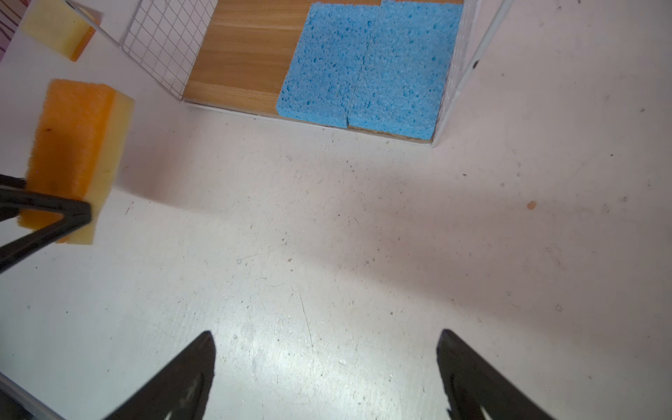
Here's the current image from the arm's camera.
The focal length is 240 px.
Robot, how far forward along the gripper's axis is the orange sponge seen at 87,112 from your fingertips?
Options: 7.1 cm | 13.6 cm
13.6 cm
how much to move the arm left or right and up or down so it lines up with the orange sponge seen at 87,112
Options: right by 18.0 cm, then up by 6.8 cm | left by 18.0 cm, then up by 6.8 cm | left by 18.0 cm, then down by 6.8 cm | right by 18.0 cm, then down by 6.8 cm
left by 18.0 cm, then up by 6.8 cm
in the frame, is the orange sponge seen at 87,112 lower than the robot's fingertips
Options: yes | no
no
